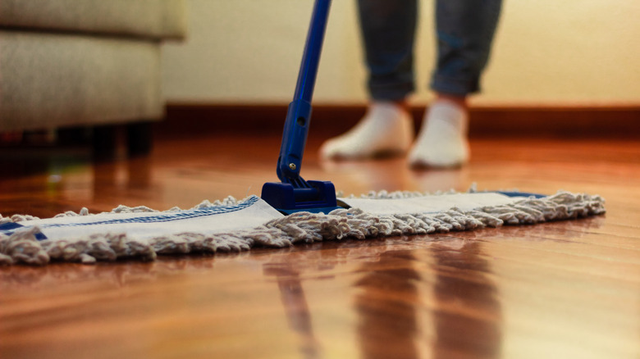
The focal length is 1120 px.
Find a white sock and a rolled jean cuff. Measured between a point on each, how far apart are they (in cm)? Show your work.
White sock: pixel (373, 134), depth ~ 252.4 cm
Rolled jean cuff: pixel (454, 85), depth ~ 235.7 cm
Difference in the image plane ~ 19.0 cm
Depth difference = 252.4 - 235.7 = 16.7 cm
Straight-line distance = sqrt(difference in the image plane**2 + depth difference**2) = sqrt(19.0**2 + 16.7**2) = 25.3 cm
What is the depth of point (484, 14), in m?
2.289
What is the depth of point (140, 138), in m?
2.558
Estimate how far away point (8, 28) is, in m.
2.030
